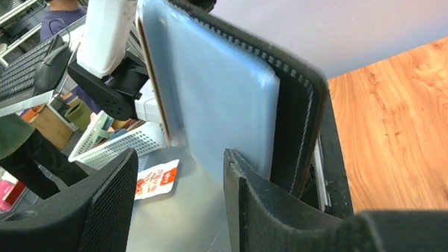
> Need the left-right offset of the blue sleeve at pixel [216, 93] wrt the fingertips. I need it in centimeters.
1.5 cm to the right
> How far forward must the end effector still travel before its fingertips come level with the blue sleeve at pixel [216, 93] in centimeters?
0.8 cm
